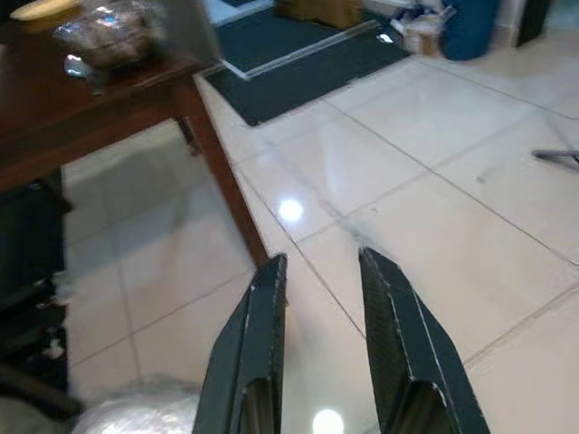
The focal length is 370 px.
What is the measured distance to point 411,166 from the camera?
1297 millimetres

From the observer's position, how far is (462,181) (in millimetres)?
1199

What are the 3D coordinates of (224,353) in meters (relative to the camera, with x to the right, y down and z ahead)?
(-0.014, 0.027, 0.074)

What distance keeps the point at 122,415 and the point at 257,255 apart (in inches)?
15.45

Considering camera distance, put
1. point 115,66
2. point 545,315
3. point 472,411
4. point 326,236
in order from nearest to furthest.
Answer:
1. point 472,411
2. point 115,66
3. point 545,315
4. point 326,236

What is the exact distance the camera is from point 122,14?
54.0 cm

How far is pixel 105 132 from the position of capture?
564 mm

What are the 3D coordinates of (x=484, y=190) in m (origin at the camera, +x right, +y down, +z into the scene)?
(0.594, -0.084, 1.151)

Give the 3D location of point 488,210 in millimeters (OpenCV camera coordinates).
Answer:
(577, -21, 1091)

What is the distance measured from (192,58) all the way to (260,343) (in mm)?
584

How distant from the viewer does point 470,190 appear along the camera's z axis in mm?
1163

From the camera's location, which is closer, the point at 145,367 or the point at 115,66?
the point at 115,66

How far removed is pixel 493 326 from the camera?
85.5 cm

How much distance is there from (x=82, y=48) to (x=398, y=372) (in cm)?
63.8

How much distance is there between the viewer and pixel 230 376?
68 mm

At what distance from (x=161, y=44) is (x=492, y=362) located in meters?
0.909

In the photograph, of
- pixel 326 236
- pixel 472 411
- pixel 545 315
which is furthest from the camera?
pixel 326 236

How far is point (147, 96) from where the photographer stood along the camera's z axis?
1.812 ft

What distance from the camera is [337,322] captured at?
37.12 inches

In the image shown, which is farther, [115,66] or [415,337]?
[115,66]

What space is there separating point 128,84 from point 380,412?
0.581 meters
